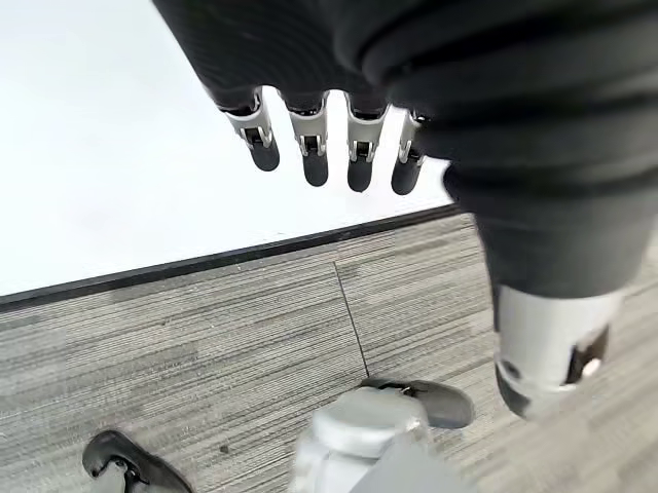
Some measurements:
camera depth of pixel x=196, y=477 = 515mm
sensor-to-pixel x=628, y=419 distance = 754mm
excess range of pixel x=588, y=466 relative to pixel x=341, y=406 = 471mm
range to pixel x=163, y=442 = 515mm
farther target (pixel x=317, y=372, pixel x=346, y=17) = Pixel x=317, y=372
